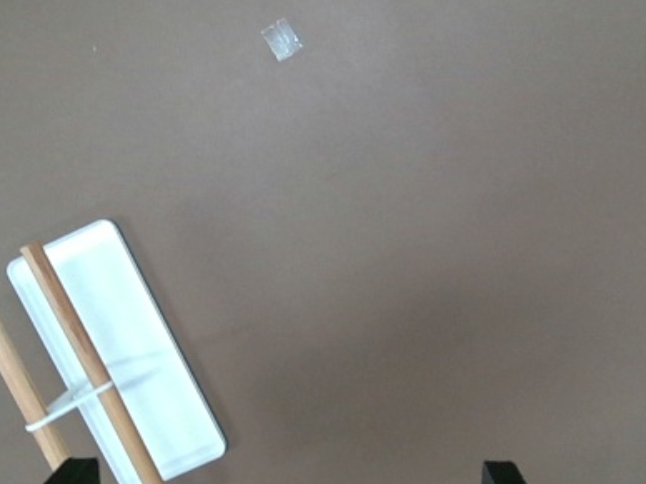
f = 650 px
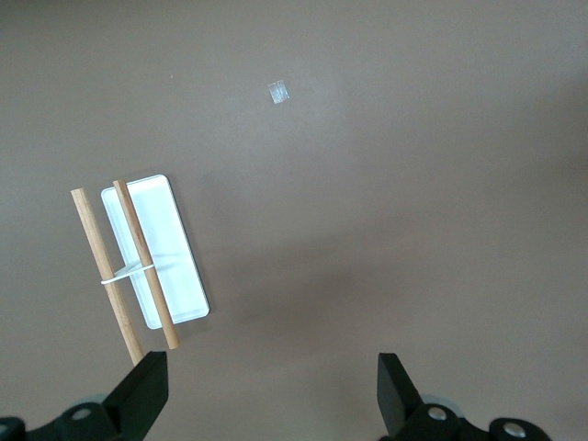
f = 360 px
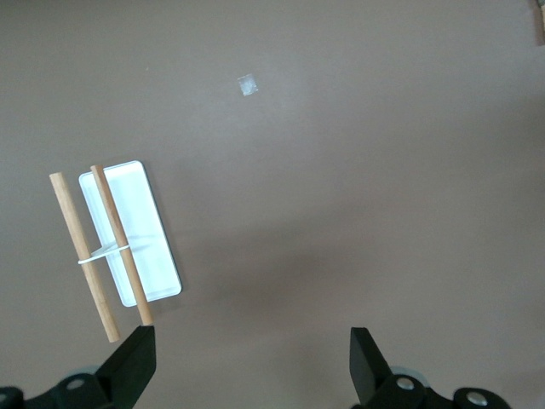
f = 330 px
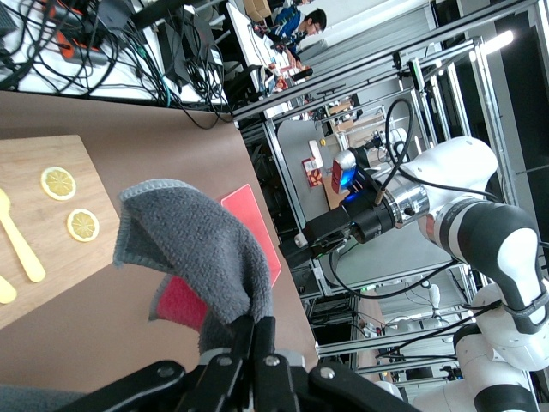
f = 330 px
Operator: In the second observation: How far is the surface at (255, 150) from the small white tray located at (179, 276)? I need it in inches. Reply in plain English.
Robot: It's about 9.3 inches.
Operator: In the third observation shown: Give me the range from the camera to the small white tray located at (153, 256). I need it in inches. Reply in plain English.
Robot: The camera is 22.4 inches from the small white tray located at (153, 256).
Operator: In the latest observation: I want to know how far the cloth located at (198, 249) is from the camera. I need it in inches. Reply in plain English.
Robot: Estimated at 6.1 inches.
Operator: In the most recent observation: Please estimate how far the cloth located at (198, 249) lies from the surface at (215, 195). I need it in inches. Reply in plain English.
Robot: Just about 38.7 inches.
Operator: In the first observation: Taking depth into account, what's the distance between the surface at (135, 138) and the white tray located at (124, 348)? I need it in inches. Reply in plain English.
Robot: About 7.4 inches apart.
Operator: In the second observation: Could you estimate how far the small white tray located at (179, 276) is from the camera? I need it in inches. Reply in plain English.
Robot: Close to 22.7 inches.
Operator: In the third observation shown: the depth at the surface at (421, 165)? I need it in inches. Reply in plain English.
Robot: Somewhere near 22.7 inches.
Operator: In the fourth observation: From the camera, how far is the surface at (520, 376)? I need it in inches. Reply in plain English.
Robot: Roughly 20.2 inches.
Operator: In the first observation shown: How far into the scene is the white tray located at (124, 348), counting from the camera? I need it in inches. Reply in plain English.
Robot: The depth is 23.0 inches.
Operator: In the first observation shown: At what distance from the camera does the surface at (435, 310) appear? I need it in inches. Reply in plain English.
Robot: Roughly 22.8 inches from the viewpoint.
